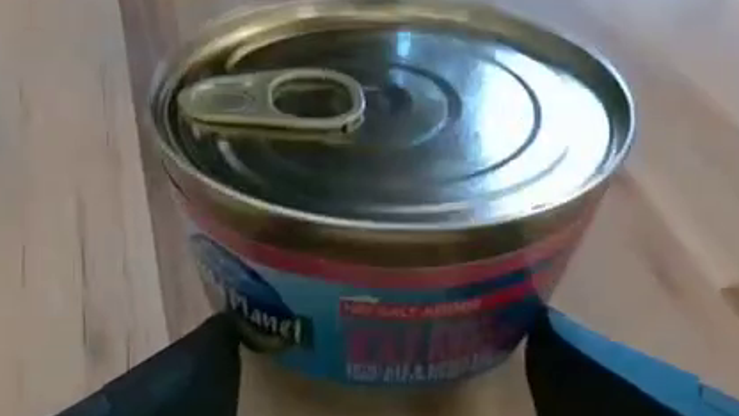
- Which is the more faraway one, pixel <6, 374> or pixel <267, 244>?
= pixel <6, 374>
- What is the distance between the camera and the flat round red-and-blue-labelled tin seen at <391, 185>? (in inches) Just the number.
= 3.6
- please estimate depth for pixel <595, 217>
(in inches) Just the number.
= 6.2
